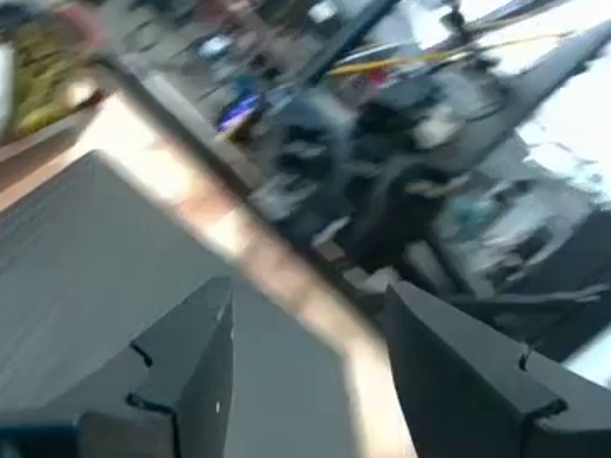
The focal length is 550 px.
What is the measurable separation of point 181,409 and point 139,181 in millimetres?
363

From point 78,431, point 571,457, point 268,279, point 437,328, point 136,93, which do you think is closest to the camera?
point 78,431

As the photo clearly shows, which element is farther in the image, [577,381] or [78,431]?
[577,381]

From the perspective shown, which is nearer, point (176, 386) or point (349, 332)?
point (176, 386)

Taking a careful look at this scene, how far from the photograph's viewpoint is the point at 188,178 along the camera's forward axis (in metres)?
0.467

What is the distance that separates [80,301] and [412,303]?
23.1 centimetres

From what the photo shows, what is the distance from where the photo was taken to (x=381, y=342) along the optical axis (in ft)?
1.720

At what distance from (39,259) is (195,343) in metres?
0.239

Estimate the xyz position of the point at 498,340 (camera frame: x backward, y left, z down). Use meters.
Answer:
(-0.082, -0.028, 0.016)

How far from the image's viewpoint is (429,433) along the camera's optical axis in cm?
8.9

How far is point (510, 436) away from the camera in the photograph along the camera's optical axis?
0.218ft

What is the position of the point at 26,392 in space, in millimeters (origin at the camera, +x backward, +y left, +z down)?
(-225, 118, 69)

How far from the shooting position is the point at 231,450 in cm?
29.1

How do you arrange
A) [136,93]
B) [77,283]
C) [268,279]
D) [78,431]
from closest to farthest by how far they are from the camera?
[78,431] → [77,283] → [268,279] → [136,93]

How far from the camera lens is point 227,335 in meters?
0.091

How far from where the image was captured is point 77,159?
0.365m

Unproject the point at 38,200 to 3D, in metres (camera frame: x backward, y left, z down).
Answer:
(-0.310, 0.157, -0.017)

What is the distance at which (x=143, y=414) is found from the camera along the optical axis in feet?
0.188

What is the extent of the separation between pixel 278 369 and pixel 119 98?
0.896 ft

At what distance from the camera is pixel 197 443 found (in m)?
0.074

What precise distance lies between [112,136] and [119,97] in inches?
2.74

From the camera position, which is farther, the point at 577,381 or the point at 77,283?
the point at 77,283

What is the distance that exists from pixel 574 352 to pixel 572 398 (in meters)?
0.781
